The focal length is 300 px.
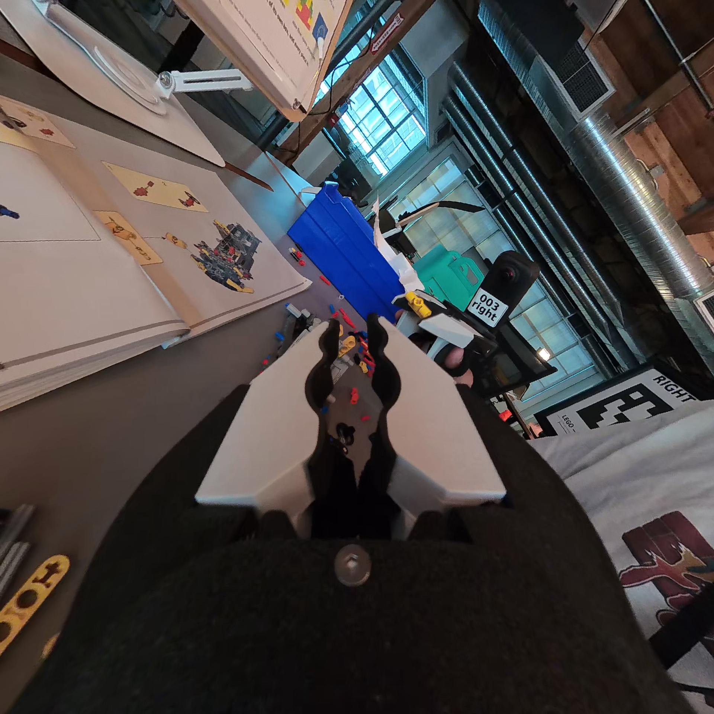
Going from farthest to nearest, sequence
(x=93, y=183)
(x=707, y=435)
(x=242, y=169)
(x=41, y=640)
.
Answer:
(x=242, y=169)
(x=707, y=435)
(x=93, y=183)
(x=41, y=640)

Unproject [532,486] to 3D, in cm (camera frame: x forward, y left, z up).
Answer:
(6.6, -3.9, -2.9)

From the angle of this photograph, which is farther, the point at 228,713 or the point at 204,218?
the point at 204,218

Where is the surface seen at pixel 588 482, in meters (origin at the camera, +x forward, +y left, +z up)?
(0.343, -0.265, -0.143)

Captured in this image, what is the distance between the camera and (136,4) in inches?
115.17

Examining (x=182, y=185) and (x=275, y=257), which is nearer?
(x=182, y=185)

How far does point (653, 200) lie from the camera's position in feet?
9.23

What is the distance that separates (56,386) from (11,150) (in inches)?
5.04

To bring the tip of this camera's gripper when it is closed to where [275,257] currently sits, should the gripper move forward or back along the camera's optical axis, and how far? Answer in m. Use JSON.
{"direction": "forward", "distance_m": 0.248}

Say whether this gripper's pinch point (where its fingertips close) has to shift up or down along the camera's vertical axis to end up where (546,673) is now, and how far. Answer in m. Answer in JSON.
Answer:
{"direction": "down", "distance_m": 0.056}

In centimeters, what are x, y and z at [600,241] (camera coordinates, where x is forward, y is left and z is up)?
(469.0, -381.1, 180.8)

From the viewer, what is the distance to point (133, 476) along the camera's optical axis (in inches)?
5.26

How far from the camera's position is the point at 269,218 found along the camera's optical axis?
18.89 inches

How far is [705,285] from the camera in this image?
2.89 metres

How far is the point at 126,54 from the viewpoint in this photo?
0.39m

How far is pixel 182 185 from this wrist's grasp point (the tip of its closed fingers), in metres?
0.30

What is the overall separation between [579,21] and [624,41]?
3.77m

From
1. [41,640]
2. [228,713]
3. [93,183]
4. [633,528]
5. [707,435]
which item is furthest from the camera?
[707,435]

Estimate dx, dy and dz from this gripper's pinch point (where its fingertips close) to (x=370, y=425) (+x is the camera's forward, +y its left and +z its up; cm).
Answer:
(19.1, -1.6, -9.3)

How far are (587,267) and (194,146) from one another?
19.701 ft

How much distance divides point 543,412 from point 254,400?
94.1 centimetres

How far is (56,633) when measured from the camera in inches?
3.62

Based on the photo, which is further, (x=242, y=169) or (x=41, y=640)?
(x=242, y=169)

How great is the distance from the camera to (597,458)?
1.213 ft

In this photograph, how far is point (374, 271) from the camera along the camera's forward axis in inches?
20.56

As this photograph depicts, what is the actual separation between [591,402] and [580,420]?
58 millimetres

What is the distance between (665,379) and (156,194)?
39.38 inches
